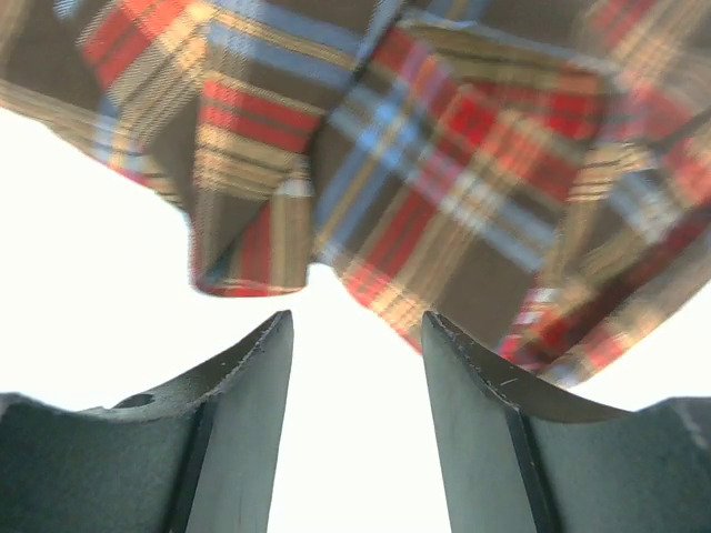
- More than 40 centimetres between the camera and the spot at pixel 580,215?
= No.
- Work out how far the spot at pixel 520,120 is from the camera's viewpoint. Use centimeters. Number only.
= 21.3
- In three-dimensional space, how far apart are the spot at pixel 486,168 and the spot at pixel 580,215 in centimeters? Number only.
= 5.8
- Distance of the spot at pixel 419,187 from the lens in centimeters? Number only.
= 21.5
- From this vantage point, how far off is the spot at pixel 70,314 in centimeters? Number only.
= 25.1
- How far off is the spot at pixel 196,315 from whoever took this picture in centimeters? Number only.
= 25.4
